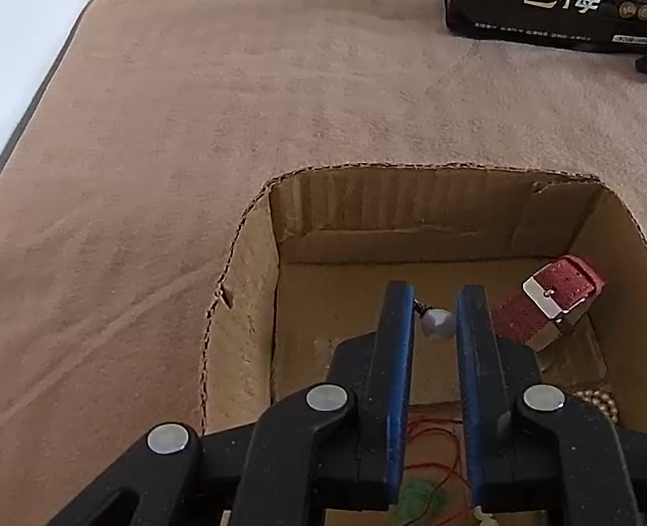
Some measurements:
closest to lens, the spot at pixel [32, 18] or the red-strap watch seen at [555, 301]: The red-strap watch seen at [555, 301].
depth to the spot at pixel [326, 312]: 24 centimetres.
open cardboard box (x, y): [430, 218]
